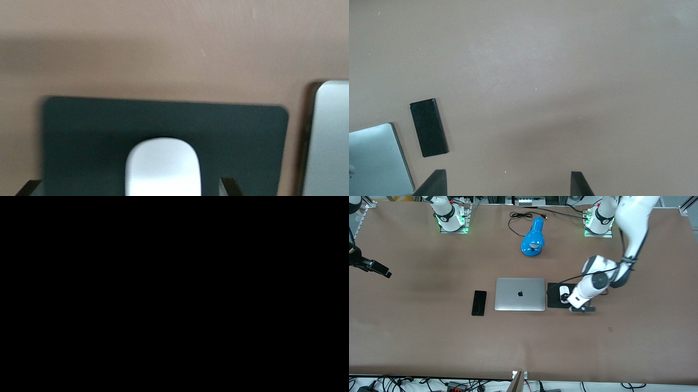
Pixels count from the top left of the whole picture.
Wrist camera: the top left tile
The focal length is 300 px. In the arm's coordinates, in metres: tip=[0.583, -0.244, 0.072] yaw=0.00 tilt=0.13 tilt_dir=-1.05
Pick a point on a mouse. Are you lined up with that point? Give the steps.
Mouse: at (164, 191)
Spot straight below the gripper: (133, 128)
Error right in the picture ≈ 0.024 m
Error up in the picture ≈ -0.052 m
Picture right, in the arm's axes = (cos(yaw), sin(yaw)) = (cos(0.00), sin(0.00)) = (1.000, 0.000)
Picture up, in the arm's axes = (-sin(yaw), cos(yaw)) = (0.000, 1.000)
Move = error right · picture right + error up · picture up = 0.024 · (1.000, 0.000) + (-0.052) · (0.000, 1.000) = (0.024, -0.052) m
New position = tip + move = (0.583, -0.244) + (0.024, -0.052) = (0.607, -0.296) m
Distance to move = √(0.024² + (-0.052)²) = 0.057 m
Lined up (within 0.02 m)? 0.057 ≥ 0.02, so no
